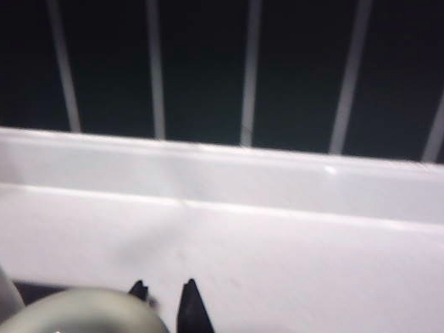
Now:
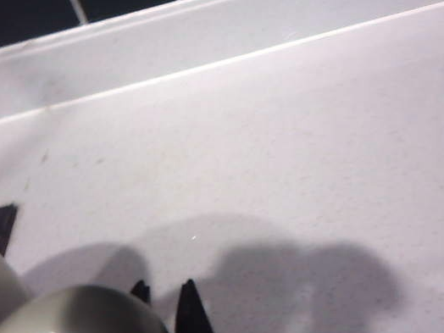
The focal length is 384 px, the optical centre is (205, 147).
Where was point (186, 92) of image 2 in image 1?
[314, 235]
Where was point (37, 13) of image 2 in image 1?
[214, 128]
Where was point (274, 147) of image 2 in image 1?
[406, 332]
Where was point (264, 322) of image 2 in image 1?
out of view
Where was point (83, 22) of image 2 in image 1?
[246, 146]
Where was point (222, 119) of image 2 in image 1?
[351, 278]
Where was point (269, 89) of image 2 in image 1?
[396, 264]
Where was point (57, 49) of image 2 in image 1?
[217, 161]
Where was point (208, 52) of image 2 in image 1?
[340, 205]
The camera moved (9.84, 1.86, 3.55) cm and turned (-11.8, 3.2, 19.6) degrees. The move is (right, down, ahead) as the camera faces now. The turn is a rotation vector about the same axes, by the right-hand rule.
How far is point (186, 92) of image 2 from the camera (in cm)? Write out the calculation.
Match in image 1: (314, 235)
Lens distortion: small
Without the rotation = (314, 235) rotated by (11.8, -3.2, -19.6) degrees = (299, 119)
Parallax in x = 299 - 186 = 113 px
Pixels from centre = 299 - 205 = 94 px
Depth = (focal length * move right - pixels from centre * move ahead) / parallax = (384 * 9.84 - 94 * 3.55) / 113 = (3778.56 - 333.7) / 113 = 3444.86 / 113 = 30.5 cm
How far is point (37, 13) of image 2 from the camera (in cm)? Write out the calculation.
Match in image 1: (214, 128)
Lens distortion: small
Without the rotation = (214, 128) rotated by (11.8, -3.2, -19.6) degrees = (172, 50)
Parallax in x = 172 - 37 = 135 px
Pixels from centre = 172 - 205 = -33 px
Depth = (focal length * move right - pixels from centre * move ahead) / parallax = (384 * 9.84 - (-33) * 3.55) / 135 = (3778.56 - (-117.15)) / 135 = 3895.71 / 135 = 28.9 cm
